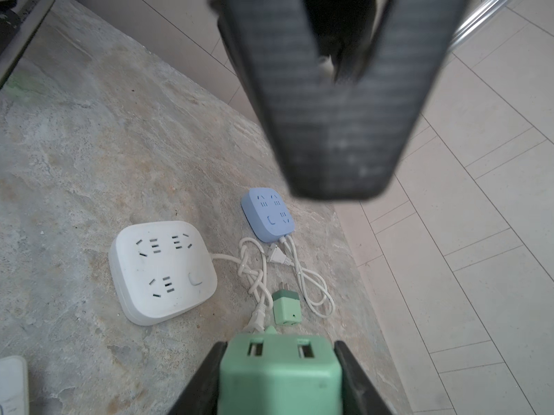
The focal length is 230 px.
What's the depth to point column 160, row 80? Roughly 18.0 in.
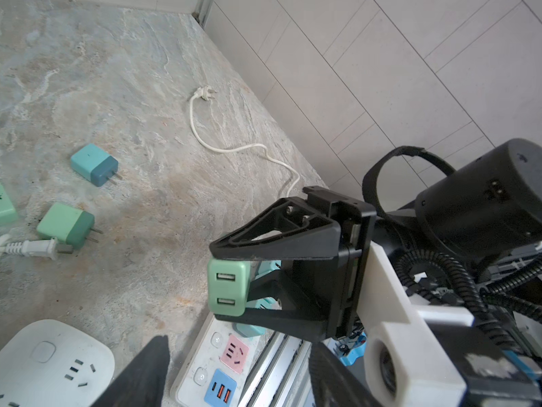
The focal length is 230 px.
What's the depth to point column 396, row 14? Roughly 21.6 in.
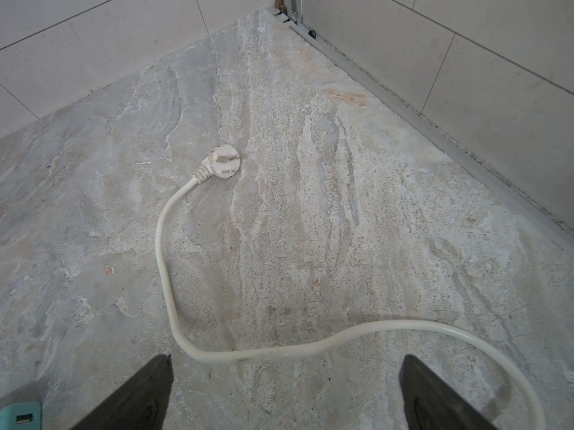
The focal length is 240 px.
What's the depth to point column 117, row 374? Roughly 7.3 in.
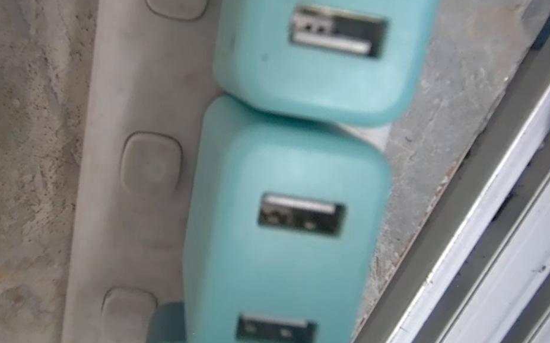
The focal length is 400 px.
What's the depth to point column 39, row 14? Roughly 4.3 in.
